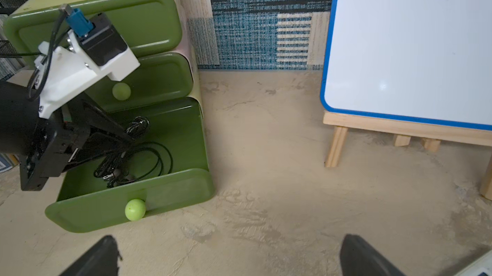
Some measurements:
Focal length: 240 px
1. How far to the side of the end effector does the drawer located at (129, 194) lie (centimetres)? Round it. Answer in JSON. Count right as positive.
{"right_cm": -13}
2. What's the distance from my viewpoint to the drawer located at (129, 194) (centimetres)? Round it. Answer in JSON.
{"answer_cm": 29}
